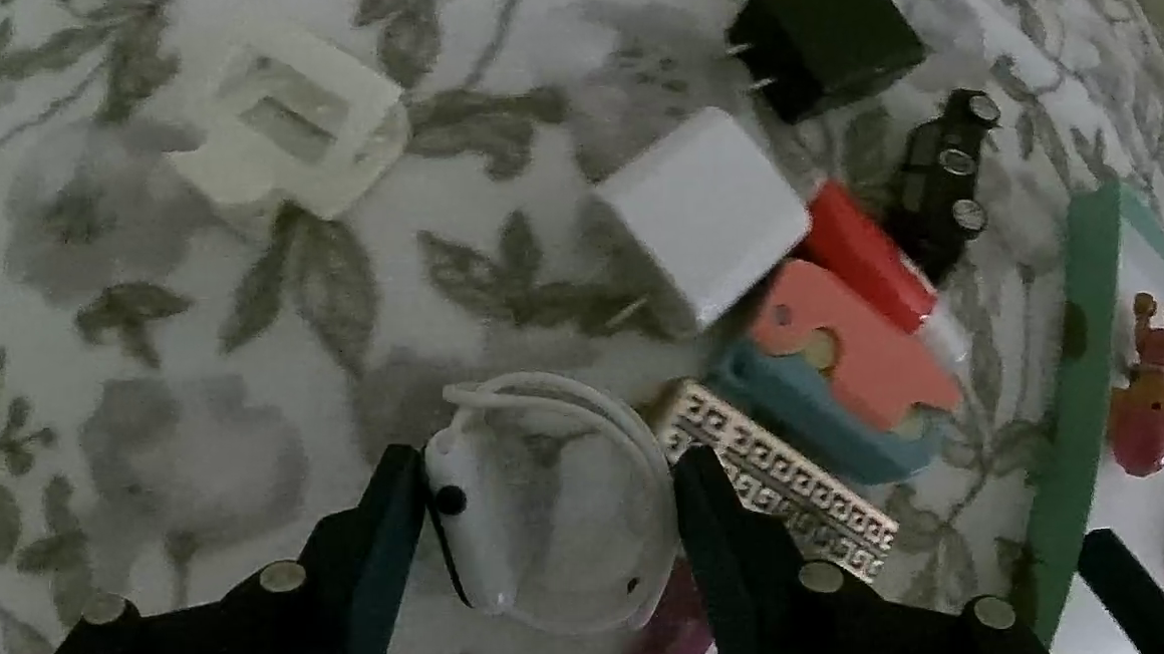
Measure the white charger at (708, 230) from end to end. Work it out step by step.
Actual span ~ 4.1 cm
Edges: (644, 150), (753, 286)
Span in pixels = sqrt((753 - 644)**2 + (286 - 150)**2) = 174 px
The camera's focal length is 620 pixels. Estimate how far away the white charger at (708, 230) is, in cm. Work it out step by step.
Depth = focal length * actual span / span in pixels = 620 * 4.1 / 174 = 14.6 cm
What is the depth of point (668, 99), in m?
0.174
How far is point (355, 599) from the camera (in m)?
0.074
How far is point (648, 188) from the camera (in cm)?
14.0
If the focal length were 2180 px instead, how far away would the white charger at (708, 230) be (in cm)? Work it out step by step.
Depth = focal length * actual span / span in pixels = 2180 * 4.1 / 174 = 51.4 cm
